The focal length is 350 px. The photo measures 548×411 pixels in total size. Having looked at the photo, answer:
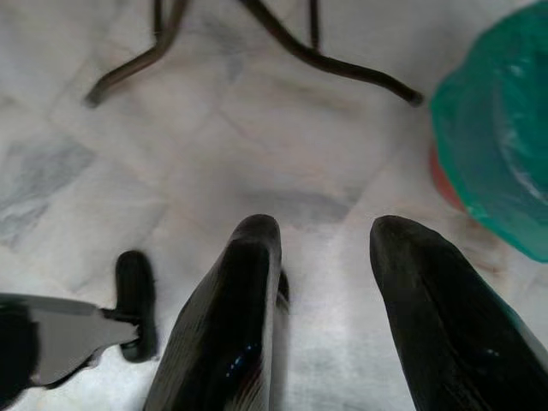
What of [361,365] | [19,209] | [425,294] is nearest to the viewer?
[425,294]

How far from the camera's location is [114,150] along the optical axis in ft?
2.198

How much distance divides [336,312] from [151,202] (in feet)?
1.300

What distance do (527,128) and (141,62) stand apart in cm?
62.9

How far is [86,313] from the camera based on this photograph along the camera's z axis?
42.8 cm

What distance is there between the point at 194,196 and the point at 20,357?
1.226 feet

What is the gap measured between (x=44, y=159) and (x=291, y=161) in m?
0.485

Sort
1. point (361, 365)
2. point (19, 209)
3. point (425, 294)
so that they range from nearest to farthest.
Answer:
point (425, 294) → point (361, 365) → point (19, 209)

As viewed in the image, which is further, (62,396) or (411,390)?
(62,396)

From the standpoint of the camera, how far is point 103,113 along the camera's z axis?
68.2 cm

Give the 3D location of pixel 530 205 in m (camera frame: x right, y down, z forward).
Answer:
(0.272, 0.005, 0.367)

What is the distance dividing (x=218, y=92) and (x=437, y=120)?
39.9 cm

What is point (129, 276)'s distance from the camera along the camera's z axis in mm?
612

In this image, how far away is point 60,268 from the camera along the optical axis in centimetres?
66.0

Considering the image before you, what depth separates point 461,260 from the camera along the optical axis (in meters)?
0.070

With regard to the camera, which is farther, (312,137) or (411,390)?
(312,137)

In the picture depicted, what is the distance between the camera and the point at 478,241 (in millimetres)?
618

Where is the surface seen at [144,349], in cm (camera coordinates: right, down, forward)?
(-22.8, 26.0, 60.7)

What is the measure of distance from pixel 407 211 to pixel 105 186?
1.858ft

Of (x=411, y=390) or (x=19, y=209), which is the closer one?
(x=411, y=390)

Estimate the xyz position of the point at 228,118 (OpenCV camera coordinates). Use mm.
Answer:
(-87, -157, 659)

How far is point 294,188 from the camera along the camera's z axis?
0.641m

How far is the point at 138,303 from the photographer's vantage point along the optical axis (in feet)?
1.989
